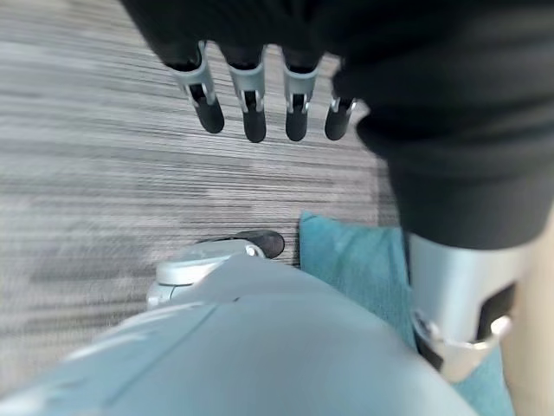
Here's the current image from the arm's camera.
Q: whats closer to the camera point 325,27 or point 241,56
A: Point 325,27.
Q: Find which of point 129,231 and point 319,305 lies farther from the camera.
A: Point 129,231.
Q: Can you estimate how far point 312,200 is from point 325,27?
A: 622 mm.
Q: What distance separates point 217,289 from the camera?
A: 163 mm.
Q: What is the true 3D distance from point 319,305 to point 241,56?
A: 122 mm.
